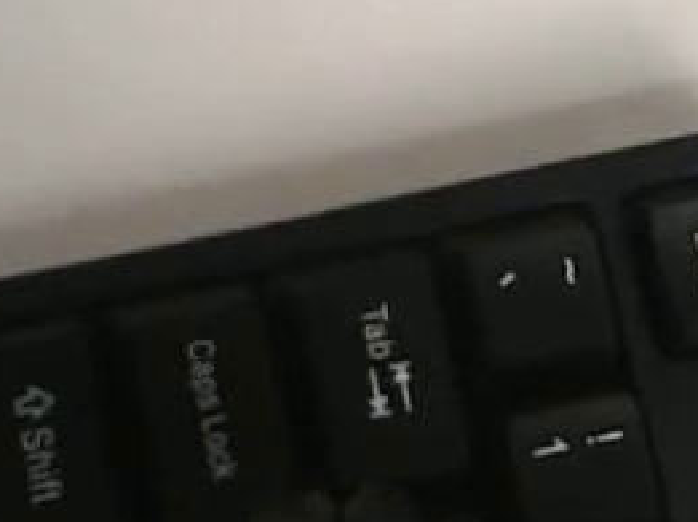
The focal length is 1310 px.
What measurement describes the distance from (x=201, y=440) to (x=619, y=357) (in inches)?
1.82

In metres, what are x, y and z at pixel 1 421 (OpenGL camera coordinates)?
(-0.037, -0.017, -0.140)

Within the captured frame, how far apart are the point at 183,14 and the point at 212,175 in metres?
0.021

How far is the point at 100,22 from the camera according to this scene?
167mm

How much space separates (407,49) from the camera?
0.555ft

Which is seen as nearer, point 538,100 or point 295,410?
point 295,410

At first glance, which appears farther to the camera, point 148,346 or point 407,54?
point 407,54

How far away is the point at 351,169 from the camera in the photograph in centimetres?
16.6

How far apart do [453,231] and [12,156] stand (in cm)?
5.7

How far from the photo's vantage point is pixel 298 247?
147 mm

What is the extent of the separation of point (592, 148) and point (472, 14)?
0.076 feet

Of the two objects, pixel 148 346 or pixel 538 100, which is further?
pixel 538 100

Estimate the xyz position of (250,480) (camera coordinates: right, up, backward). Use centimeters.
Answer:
(-1.1, -2.3, -14.0)

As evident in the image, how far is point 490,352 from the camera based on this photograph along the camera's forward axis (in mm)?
143

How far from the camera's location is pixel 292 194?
0.165 m

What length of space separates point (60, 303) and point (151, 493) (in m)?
0.024

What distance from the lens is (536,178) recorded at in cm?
15.0

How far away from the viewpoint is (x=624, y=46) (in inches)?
6.73

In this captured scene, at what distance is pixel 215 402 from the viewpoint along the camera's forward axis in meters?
0.141

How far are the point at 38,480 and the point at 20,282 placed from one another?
0.074ft

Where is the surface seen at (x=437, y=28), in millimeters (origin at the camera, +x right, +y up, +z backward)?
(11, 30, -170)
